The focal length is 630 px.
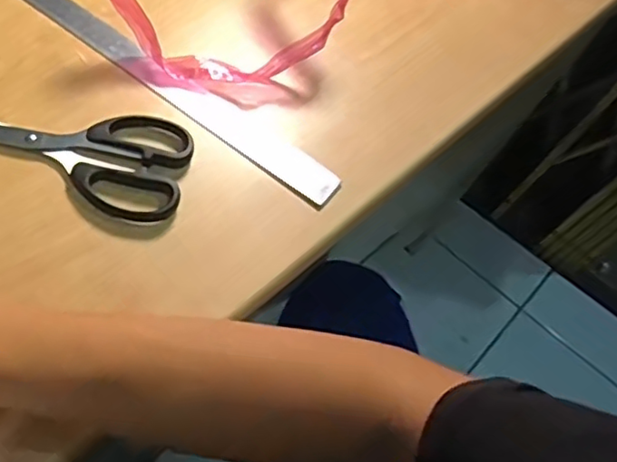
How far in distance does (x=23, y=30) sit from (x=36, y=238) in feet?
0.633

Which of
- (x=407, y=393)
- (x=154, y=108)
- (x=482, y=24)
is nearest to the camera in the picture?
(x=407, y=393)

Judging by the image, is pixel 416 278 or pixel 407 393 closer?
pixel 407 393

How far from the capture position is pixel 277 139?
0.458 metres

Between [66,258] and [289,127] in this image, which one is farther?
[289,127]

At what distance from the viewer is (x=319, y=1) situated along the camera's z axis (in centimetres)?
53.2

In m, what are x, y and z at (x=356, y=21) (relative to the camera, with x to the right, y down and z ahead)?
(0.037, -0.178, 0.544)

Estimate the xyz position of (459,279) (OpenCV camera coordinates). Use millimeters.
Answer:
(296, 96, 1425)

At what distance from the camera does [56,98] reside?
421mm

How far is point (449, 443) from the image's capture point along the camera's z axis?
0.294m

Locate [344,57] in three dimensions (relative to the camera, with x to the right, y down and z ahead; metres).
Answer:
(0.026, -0.141, 0.522)

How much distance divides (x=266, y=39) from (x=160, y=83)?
116 mm

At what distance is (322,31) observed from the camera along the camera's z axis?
470 millimetres

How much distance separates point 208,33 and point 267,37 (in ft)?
0.162

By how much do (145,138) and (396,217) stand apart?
1.043m

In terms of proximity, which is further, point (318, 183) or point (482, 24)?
point (482, 24)

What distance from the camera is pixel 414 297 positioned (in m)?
1.395

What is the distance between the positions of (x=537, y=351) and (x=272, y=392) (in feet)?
3.973

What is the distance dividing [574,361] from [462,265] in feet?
0.890

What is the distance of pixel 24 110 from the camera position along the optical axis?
0.408m

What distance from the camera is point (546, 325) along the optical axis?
1.429 metres

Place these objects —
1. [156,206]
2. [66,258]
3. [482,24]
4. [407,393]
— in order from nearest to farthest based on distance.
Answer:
[407,393]
[66,258]
[156,206]
[482,24]

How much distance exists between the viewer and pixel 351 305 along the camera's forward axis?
2.289ft
